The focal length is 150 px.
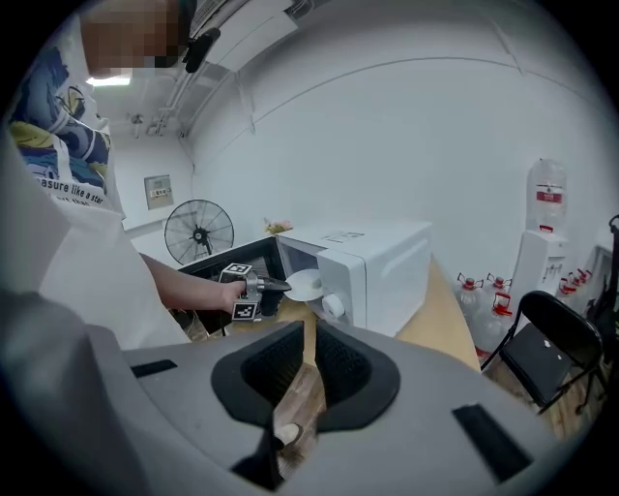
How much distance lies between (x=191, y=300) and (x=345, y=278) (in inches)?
12.82

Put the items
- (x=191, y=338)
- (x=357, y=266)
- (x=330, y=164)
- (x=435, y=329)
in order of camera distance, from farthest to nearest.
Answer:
(x=191, y=338), (x=330, y=164), (x=435, y=329), (x=357, y=266)

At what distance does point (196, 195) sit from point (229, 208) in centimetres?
116.9

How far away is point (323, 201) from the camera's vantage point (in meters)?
1.132

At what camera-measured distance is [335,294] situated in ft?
0.737

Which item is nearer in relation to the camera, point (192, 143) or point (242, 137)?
point (242, 137)

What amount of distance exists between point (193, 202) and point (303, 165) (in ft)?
4.010

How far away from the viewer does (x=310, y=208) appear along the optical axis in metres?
1.206

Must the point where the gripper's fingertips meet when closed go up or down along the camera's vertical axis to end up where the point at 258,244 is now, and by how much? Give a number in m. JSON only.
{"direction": "up", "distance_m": 0.064}

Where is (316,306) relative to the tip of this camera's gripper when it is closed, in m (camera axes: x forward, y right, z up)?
(0.311, 0.027, -0.123)

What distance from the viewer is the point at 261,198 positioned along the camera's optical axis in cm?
144.7

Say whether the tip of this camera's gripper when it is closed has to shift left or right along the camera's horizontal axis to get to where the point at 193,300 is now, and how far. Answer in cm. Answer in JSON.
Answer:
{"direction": "left", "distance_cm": 24.8}

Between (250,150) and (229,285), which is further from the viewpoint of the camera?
(250,150)

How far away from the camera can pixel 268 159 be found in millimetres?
1268

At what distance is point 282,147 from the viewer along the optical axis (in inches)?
45.57

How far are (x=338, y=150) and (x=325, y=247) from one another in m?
1.002

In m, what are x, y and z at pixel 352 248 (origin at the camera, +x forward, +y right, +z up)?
(0.232, 0.069, -0.002)

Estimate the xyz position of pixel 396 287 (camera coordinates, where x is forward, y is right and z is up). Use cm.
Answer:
(23.7, 15.5, -7.2)

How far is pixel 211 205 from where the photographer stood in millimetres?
1389

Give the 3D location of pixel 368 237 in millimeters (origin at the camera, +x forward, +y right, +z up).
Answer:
(275, 116, 19)

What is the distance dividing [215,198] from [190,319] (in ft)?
5.783

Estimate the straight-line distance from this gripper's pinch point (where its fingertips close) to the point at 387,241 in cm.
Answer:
19.5

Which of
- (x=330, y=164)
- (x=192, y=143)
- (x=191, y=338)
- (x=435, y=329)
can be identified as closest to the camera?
(x=435, y=329)

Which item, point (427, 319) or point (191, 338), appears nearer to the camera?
point (427, 319)

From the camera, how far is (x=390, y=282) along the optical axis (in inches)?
8.75

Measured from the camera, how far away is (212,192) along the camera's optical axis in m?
1.902

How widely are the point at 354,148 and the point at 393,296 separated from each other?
1.033m
